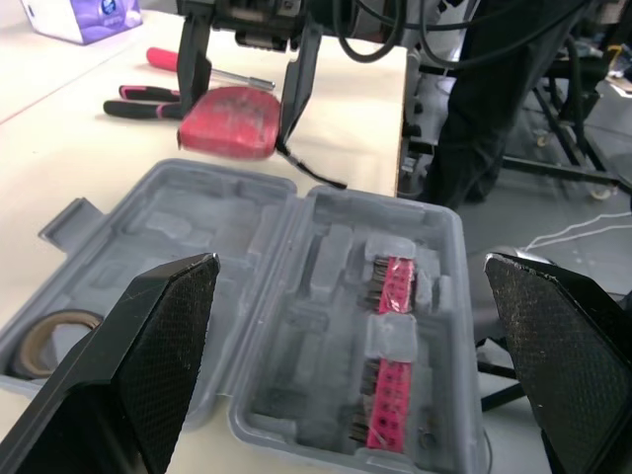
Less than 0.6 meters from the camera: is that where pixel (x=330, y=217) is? yes
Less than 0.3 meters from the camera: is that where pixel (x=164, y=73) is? no
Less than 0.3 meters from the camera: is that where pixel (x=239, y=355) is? yes
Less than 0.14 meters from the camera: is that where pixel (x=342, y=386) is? no
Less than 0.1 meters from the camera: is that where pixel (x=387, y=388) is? no
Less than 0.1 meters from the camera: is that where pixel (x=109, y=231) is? no
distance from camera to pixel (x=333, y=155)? 0.386 meters
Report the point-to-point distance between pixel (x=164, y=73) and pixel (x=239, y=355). 0.420 meters
